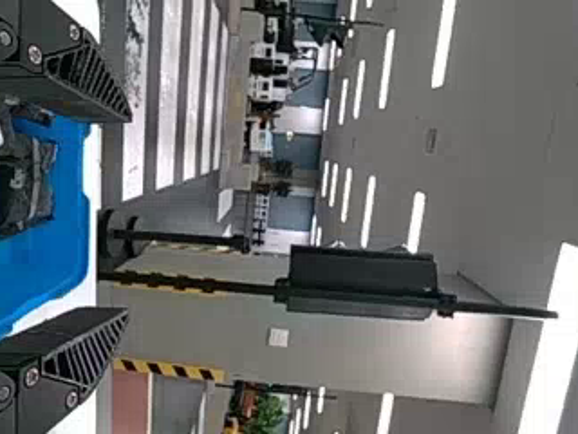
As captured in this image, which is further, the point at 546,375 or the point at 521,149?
the point at 521,149

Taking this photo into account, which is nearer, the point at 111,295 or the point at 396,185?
the point at 111,295

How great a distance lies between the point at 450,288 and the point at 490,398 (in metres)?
0.78

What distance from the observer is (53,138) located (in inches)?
19.16

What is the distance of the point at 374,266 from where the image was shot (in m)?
1.91

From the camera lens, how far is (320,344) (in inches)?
106.34

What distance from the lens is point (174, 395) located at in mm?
4708

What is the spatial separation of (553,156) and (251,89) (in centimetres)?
780.5

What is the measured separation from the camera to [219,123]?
632.8cm

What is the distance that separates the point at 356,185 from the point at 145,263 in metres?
5.78

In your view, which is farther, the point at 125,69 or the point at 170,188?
the point at 170,188

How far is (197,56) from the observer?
14.414 ft

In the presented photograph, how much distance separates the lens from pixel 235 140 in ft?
24.73

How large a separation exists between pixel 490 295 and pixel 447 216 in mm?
1106

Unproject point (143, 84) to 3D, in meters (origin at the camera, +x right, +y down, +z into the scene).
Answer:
(-1.084, -0.991, 2.838)

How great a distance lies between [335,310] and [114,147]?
5.610ft

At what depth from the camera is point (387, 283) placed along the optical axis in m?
1.89

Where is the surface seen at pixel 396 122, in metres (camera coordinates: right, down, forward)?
(1.597, -1.423, 5.943)

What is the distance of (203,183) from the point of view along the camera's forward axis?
545.6 centimetres

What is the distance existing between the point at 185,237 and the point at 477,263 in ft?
7.56

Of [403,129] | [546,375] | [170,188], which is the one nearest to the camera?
[546,375]

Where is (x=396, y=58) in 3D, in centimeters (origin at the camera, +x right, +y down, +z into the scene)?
(168.9, -250.6, 626.1)

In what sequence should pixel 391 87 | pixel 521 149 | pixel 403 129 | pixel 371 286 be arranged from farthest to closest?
pixel 391 87 → pixel 403 129 → pixel 521 149 → pixel 371 286
